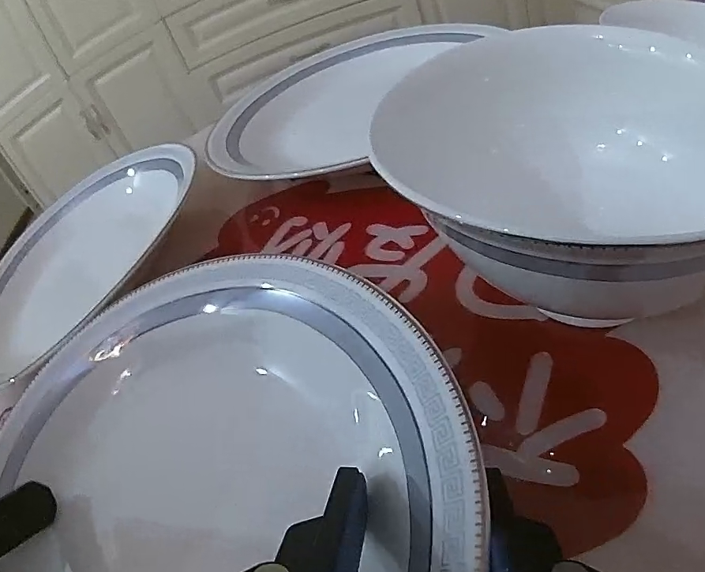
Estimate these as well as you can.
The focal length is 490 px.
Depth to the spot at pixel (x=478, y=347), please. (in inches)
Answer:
I'd estimate 5.8 inches.
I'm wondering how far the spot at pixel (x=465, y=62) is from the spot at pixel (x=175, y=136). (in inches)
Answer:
Roughly 65.7 inches.
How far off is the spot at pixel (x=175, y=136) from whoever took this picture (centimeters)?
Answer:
Looks like 160.7 centimeters.
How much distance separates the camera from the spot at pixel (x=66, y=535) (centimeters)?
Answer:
Approximately 14.4 centimeters.
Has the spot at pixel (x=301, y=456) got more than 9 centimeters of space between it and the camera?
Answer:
yes
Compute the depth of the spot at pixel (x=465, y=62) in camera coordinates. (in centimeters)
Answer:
Estimated at 15.2 centimeters.
